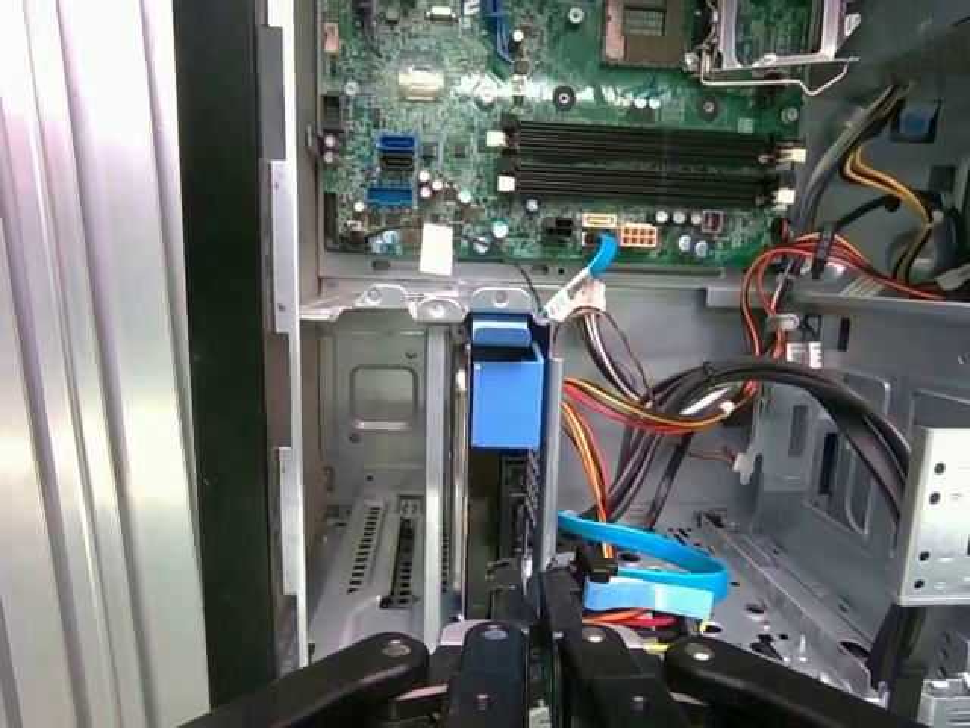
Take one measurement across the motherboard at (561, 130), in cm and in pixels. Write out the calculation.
True span ≈ 24.5 cm
Edge pixels: (319, 124), (796, 136)
Span in the image = sqrt((796 - 319)^2 + (136 - 124)^2) = 477 px
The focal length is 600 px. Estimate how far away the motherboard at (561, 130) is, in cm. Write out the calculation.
Depth = focal length * true span / span in the image = 600 * 24.5 / 477 = 30.8 cm
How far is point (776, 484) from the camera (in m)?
0.301
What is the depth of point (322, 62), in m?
0.292
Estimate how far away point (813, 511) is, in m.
0.298
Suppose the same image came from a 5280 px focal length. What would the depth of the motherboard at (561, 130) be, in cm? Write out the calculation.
Depth = focal length * true span / span in the image = 5280 * 24.5 / 477 = 271.2 cm
